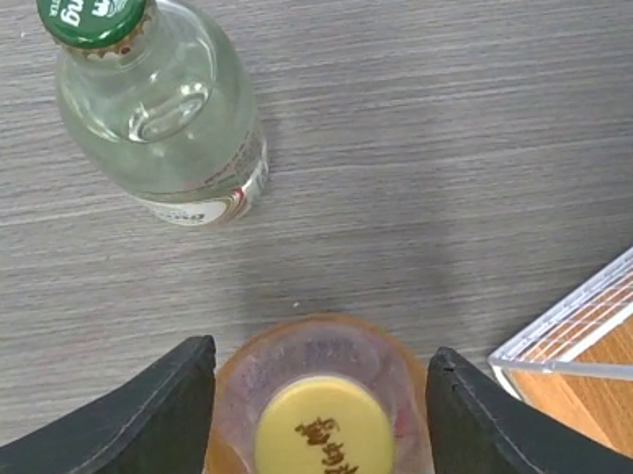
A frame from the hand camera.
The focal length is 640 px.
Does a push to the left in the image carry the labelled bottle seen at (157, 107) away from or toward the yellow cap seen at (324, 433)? away from
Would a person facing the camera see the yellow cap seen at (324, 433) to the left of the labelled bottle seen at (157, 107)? yes
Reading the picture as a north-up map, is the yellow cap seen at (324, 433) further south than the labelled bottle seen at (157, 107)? yes
